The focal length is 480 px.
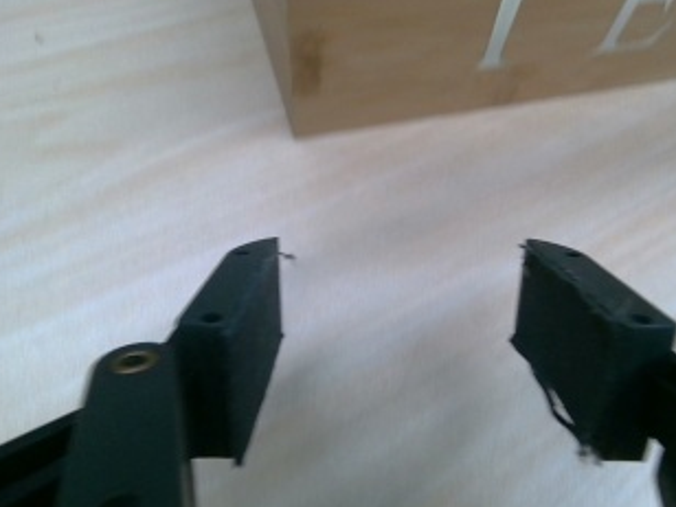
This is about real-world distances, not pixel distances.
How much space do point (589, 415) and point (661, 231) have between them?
0.325 feet

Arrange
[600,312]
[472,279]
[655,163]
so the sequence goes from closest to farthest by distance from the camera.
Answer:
1. [600,312]
2. [472,279]
3. [655,163]

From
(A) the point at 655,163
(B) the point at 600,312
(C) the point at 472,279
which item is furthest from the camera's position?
(A) the point at 655,163

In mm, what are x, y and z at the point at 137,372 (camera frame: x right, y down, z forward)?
(-26, 16, 64)

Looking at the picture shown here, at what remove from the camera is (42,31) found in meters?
0.183

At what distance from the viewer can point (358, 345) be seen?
0.398 ft

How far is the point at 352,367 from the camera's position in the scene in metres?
0.118

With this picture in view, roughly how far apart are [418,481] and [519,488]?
0.023 metres

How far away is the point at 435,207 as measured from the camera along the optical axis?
146 mm

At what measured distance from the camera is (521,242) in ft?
0.458

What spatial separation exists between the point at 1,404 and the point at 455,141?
0.146 metres

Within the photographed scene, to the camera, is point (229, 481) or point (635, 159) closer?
point (229, 481)

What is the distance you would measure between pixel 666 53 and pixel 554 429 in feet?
0.479

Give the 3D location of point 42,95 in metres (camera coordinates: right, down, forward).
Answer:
(-0.100, -0.054, 0.165)

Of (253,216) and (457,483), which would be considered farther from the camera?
(253,216)

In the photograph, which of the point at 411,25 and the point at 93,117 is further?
the point at 93,117

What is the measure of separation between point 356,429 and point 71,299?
80mm

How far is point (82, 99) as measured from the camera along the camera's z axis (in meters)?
0.165

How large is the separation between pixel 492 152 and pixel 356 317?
0.077 metres

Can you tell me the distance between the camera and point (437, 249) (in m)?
0.138

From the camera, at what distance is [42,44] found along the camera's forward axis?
179 mm

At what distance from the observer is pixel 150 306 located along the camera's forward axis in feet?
0.412

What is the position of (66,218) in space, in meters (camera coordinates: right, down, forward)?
(-0.077, -0.010, 0.139)
